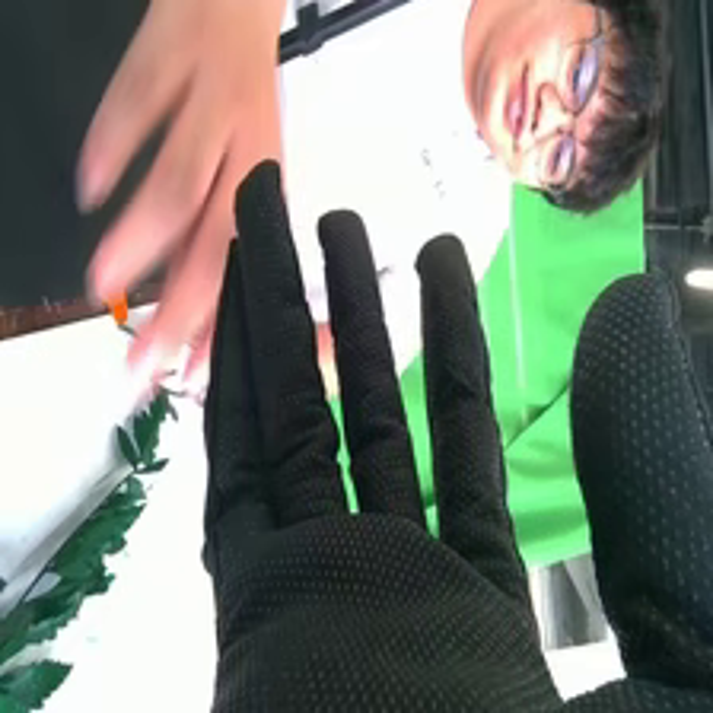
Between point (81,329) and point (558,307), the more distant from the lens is point (558,307).
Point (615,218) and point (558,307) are 10 inches apart.
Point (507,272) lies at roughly 51 inches from the camera.
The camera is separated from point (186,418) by 10 inches.
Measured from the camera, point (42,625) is 6 inches away.
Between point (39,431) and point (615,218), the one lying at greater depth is point (615,218).
